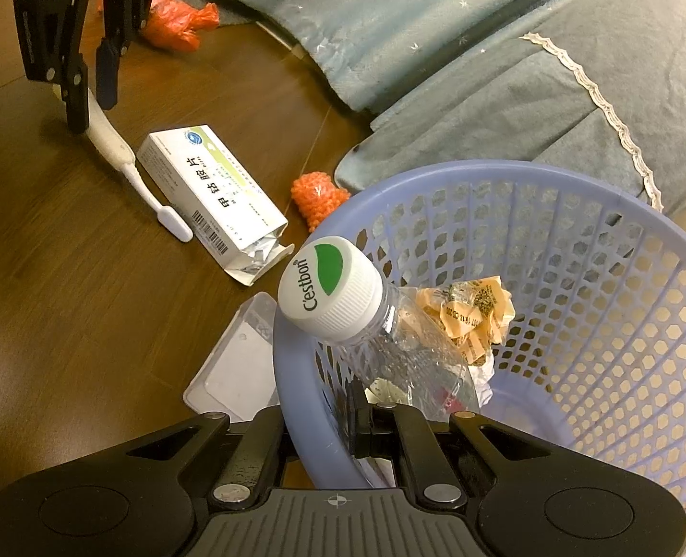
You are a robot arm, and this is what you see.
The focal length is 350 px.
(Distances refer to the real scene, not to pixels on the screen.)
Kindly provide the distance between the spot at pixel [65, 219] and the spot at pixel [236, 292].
Approximately 12.2 centimeters.
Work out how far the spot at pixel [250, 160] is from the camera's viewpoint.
32.6 centimeters from the camera.
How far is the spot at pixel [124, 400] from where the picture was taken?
It's about 13.4 centimeters away.
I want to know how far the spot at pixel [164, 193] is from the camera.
It's roughly 22.6 centimeters from the lens.
